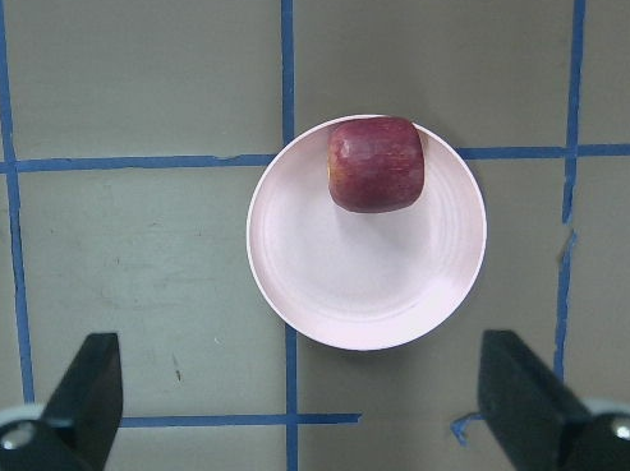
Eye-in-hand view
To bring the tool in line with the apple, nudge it right.
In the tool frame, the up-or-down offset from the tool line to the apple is 1.6 centimeters up.
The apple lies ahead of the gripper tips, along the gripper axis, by 28.6 centimeters.
